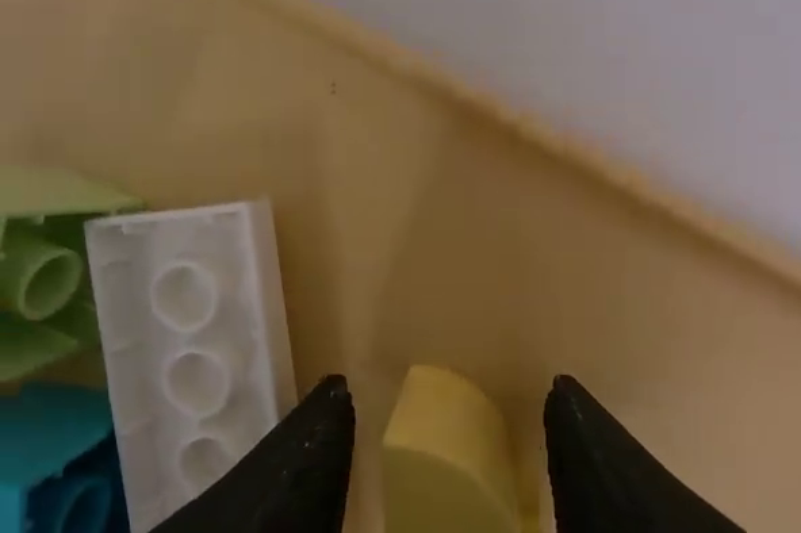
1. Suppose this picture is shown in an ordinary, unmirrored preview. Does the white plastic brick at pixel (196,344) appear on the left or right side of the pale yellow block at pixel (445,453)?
left
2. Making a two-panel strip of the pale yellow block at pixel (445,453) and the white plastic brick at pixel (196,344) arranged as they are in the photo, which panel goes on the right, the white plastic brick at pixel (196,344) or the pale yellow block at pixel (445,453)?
the pale yellow block
